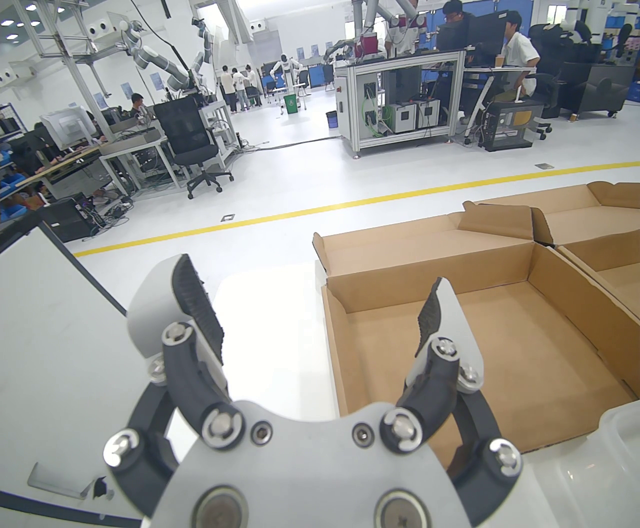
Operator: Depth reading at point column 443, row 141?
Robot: 2.85m
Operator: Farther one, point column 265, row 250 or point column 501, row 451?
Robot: point column 265, row 250
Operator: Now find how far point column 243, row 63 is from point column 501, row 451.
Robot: 7.70m
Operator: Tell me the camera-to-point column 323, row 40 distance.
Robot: 5.11m
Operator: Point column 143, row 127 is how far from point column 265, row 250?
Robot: 2.90m
